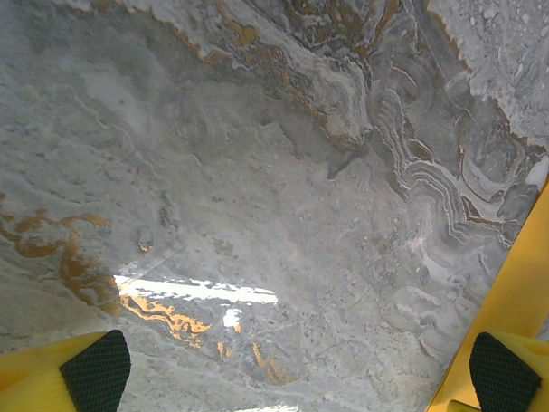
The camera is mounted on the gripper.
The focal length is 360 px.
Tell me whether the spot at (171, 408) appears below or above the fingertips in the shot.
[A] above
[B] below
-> [B] below
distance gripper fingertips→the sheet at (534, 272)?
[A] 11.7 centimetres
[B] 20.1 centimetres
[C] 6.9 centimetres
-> [B] 20.1 centimetres
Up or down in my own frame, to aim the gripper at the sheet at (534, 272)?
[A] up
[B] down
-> [B] down
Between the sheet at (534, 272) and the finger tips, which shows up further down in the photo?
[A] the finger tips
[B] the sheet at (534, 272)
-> [A] the finger tips
